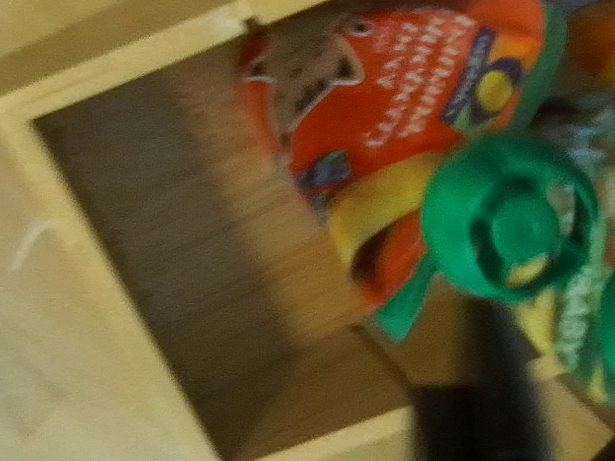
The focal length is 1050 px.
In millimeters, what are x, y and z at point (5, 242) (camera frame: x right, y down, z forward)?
(-89, 4, 317)

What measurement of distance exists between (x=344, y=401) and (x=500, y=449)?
0.611ft

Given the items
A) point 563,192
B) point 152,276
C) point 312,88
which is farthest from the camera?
point 152,276

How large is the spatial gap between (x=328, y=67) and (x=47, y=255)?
114mm

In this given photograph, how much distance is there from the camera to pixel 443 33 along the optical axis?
238 mm

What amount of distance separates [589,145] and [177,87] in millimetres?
148

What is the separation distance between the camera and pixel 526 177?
0.602ft

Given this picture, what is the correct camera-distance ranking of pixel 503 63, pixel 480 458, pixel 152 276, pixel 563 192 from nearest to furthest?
pixel 480 458, pixel 563 192, pixel 503 63, pixel 152 276

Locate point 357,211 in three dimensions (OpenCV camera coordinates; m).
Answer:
(0.011, -0.004, 0.237)

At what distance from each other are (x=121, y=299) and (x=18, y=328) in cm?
6.8

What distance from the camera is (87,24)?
295 millimetres

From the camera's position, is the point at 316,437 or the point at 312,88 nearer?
the point at 312,88

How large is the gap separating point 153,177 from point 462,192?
0.150m

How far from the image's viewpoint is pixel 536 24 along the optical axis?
0.219 meters

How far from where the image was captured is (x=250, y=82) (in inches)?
11.46

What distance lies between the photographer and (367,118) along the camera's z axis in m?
0.249

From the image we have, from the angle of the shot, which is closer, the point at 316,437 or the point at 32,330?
the point at 316,437

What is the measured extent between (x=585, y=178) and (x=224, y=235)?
16.2cm

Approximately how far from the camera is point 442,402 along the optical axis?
0.513 feet

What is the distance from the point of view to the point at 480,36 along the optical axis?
0.229 meters

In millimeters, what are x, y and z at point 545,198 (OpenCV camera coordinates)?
(42, -5, 184)

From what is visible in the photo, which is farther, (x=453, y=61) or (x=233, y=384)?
(x=233, y=384)

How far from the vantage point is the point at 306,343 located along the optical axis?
0.345 metres
